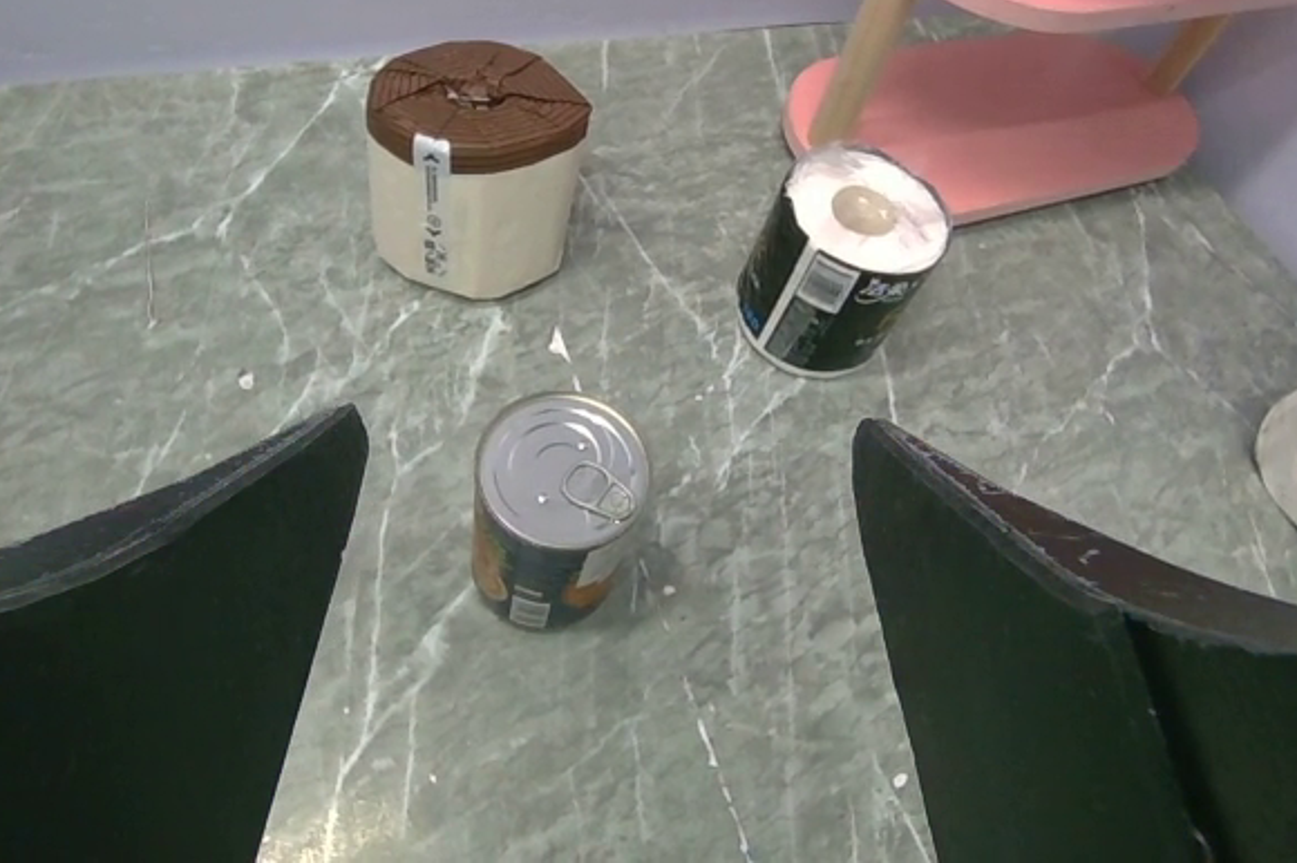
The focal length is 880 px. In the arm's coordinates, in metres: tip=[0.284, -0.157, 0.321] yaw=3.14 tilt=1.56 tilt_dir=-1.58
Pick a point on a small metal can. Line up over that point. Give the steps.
Small metal can: pixel (564, 477)
Spot straight below the gripper: (496, 795)
Error right in the picture ≈ 0.011 m
Error up in the picture ≈ 0.101 m
Picture right, in the arm's axes = (cos(yaw), sin(yaw)) = (cos(3.14), sin(3.14)) = (-1.000, 0.002)
Picture up, in the arm's axes = (-sin(yaw), cos(yaw)) = (-0.002, -1.000)
Move = error right · picture right + error up · picture up = 0.011 · (-1.000, 0.002) + 0.101 · (-0.002, -1.000) = (-0.011, -0.101) m
Goal = tip + move = (0.284, -0.157) + (-0.011, -0.101) = (0.273, -0.258) m
Length of the move = √((-0.011)² + (-0.101)²) = 0.102 m
Lined up to begin with (within 0.02 m)? 0.102 ≥ 0.02, so no
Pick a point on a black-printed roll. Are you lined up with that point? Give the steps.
Black-printed roll: pixel (853, 238)
Spot straight below the gripper: (496, 795)
Error right in the picture ≈ 0.160 m
Error up in the picture ≈ 0.263 m
Picture right, in the arm's axes = (cos(yaw), sin(yaw)) = (cos(3.14), sin(3.14)) = (-1.000, 0.002)
Picture up, in the arm's axes = (-sin(yaw), cos(yaw)) = (-0.002, -1.000)
Move = error right · picture right + error up · picture up = 0.160 · (-1.000, 0.002) + 0.263 · (-0.002, -1.000) = (-0.161, -0.263) m
Goal = tip + move = (0.284, -0.157) + (-0.161, -0.263) = (0.123, -0.420) m
Length of the move = √((-0.161)² + (-0.263)²) = 0.308 m
Lined up (within 0.02 m)? 0.308 ≥ 0.02, so no
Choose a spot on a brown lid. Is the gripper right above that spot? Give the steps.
Brown lid: pixel (495, 101)
Spot straight below the gripper: (496, 795)
Error right in the picture ≈ -0.044 m
Error up in the picture ≈ 0.320 m
Picture right, in the arm's axes = (cos(yaw), sin(yaw)) = (cos(3.14), sin(3.14)) = (-1.000, 0.002)
Picture up, in the arm's axes = (-sin(yaw), cos(yaw)) = (-0.002, -1.000)
Move = error right · picture right + error up · picture up = -0.044 · (-1.000, 0.002) + 0.320 · (-0.002, -1.000) = (0.043, -0.320) m
Goal = tip + move = (0.284, -0.157) + (0.043, -0.320) = (0.327, -0.477) m
Length of the move = √(0.043² + (-0.320)²) = 0.323 m
Lined up (within 0.02 m)? 0.323 ≥ 0.02, so no
